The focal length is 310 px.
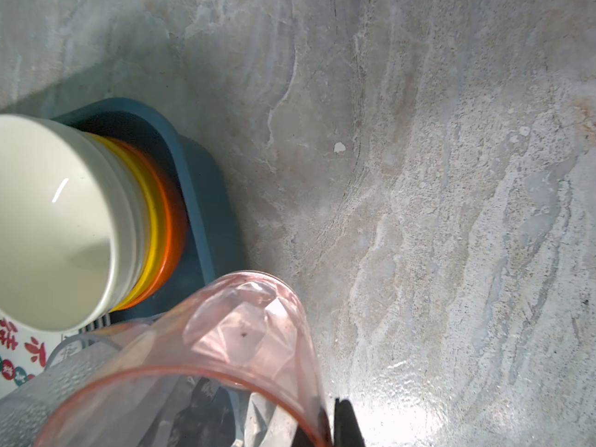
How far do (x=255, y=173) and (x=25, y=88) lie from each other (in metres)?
0.253

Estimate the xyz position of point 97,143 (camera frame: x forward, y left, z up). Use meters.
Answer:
(0.188, 0.111, 0.041)

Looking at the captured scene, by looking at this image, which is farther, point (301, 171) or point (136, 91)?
point (136, 91)

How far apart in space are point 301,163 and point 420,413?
197 mm

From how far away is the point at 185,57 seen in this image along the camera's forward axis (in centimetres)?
27.2

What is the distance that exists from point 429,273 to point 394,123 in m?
0.103

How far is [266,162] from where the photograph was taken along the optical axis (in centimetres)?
25.1

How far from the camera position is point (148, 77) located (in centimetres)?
28.4

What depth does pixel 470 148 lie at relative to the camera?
0.203m

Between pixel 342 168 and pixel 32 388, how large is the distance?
0.211 meters

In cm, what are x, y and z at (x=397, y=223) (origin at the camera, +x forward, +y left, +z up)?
(22.0, -7.3, 0.0)

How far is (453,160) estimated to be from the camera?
0.207 meters

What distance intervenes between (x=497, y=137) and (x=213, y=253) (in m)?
0.195

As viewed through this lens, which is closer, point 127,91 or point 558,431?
point 558,431

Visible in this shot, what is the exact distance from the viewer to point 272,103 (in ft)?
0.813

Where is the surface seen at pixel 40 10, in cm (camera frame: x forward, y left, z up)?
(31.9, 23.5, 18.3)

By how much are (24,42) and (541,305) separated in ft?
1.600

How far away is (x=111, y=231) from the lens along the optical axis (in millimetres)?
168

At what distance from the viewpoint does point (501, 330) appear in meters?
0.200

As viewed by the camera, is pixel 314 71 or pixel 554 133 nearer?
pixel 554 133

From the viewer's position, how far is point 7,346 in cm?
31.0
